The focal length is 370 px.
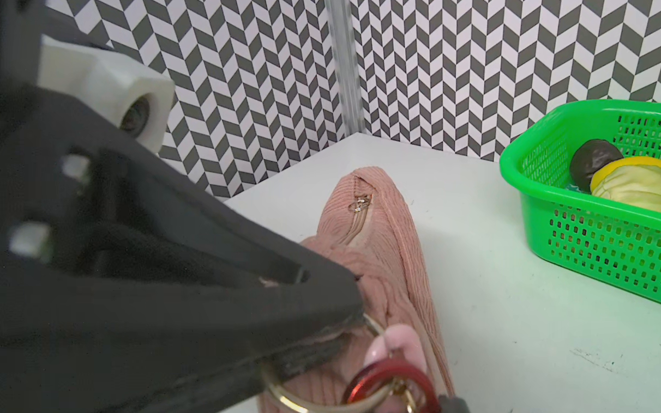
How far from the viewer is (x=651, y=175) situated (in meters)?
0.271

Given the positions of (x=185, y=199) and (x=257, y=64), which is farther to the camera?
(x=257, y=64)

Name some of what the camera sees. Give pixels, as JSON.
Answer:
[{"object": "gold ring", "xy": [312, 409]}, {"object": "bag", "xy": [370, 263]}]

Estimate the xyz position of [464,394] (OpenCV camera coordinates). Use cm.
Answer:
(9.8, 12.8, 25.6)

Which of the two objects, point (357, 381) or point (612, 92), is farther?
point (612, 92)

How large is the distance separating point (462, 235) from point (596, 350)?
6.74 inches

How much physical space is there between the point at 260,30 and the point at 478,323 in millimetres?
512

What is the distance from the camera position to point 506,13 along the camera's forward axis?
468mm

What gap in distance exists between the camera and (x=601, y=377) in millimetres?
244

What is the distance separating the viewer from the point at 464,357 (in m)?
0.280

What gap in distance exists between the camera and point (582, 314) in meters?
0.289

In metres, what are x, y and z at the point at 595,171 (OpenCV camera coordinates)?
(0.296, -0.037, 0.375)

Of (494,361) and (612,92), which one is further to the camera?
(612,92)

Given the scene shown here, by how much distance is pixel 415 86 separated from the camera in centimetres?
62.1

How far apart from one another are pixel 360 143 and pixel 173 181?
63.3 cm

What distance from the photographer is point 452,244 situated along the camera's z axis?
39.5 cm

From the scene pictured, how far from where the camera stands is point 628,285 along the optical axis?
288mm

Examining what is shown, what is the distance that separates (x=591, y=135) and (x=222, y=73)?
0.517 meters
